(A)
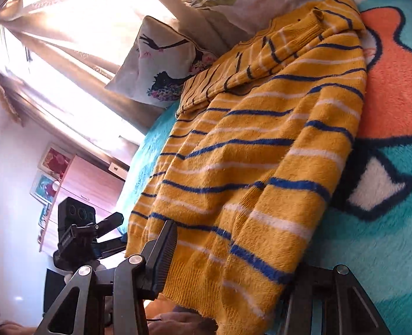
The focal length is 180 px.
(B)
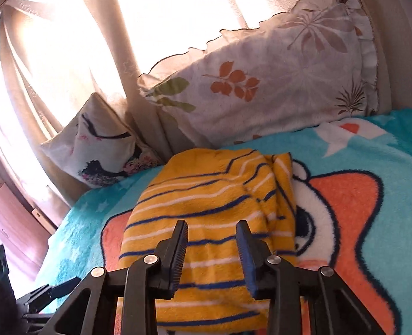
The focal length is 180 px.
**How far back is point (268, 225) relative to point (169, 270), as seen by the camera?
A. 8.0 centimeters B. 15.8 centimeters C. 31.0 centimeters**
A

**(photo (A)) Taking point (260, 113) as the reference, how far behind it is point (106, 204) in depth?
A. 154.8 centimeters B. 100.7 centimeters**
A

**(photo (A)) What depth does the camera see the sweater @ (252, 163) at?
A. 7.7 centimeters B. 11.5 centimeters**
B

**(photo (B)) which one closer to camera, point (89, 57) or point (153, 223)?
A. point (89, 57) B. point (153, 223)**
B

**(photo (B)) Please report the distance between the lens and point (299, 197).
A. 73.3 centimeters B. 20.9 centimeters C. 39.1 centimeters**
B

